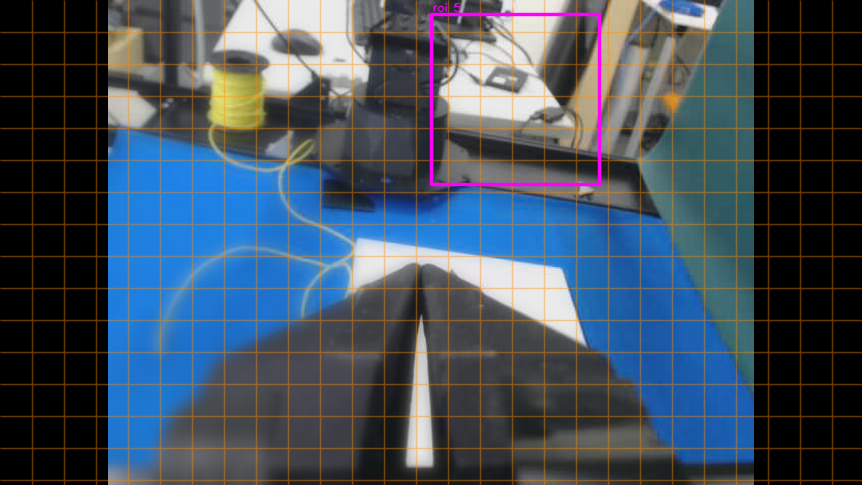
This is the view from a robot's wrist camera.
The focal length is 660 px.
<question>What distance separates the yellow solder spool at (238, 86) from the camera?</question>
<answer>Looks like 80 cm.</answer>
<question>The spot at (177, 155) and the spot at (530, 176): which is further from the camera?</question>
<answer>I'd go with the spot at (530, 176).</answer>
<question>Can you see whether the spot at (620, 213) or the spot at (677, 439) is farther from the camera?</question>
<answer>The more distant is the spot at (620, 213).</answer>
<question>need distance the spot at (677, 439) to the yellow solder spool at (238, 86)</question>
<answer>My estimate is 62 cm.</answer>
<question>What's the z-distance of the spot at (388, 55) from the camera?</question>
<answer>It's 65 cm away.</answer>
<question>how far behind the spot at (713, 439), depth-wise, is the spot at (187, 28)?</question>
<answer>The spot at (187, 28) sits 201 cm further back.</answer>
